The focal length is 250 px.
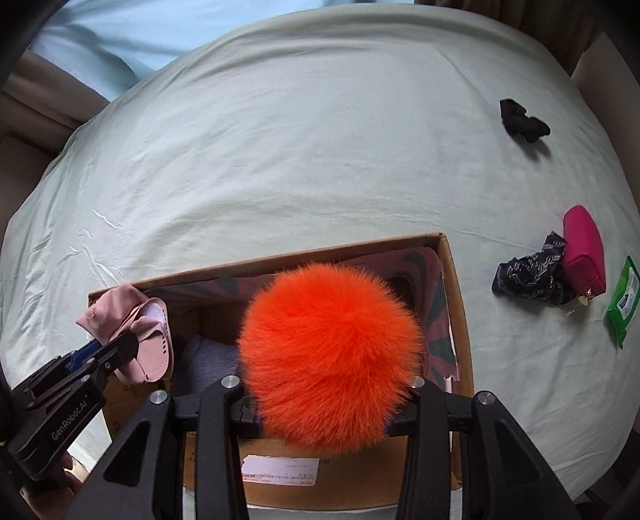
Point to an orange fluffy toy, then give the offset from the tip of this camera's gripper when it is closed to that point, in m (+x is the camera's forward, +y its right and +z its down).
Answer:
(330, 352), offset (-0.063, 0.002, -0.014)

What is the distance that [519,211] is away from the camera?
19.4 cm

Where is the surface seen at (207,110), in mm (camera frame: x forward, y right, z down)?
(295, -178, -256)

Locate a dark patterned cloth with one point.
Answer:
[532,276]

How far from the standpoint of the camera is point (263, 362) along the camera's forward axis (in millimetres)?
69

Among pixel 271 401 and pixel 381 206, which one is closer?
pixel 271 401

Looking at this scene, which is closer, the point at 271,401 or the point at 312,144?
the point at 271,401

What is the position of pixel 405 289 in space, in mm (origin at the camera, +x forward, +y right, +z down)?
(195, 70, 14)

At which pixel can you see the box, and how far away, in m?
(460, 304), 0.111 m

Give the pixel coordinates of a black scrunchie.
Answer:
(522, 120)

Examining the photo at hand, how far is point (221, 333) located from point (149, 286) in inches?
3.46

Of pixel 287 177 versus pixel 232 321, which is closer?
pixel 232 321

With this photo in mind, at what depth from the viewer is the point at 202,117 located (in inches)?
11.55

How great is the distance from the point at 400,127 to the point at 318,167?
109 millimetres

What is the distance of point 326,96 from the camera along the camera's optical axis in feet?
0.853

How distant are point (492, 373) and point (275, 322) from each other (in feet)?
0.717

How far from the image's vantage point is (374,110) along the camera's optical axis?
244 millimetres

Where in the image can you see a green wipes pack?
(624,296)

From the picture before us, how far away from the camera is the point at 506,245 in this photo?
0.634ft

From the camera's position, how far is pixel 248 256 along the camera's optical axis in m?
0.239

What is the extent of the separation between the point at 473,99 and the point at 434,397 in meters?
0.360

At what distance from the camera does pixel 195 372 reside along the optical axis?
6.45 inches

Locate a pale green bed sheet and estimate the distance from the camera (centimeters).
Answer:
(300, 152), 24.9 centimeters
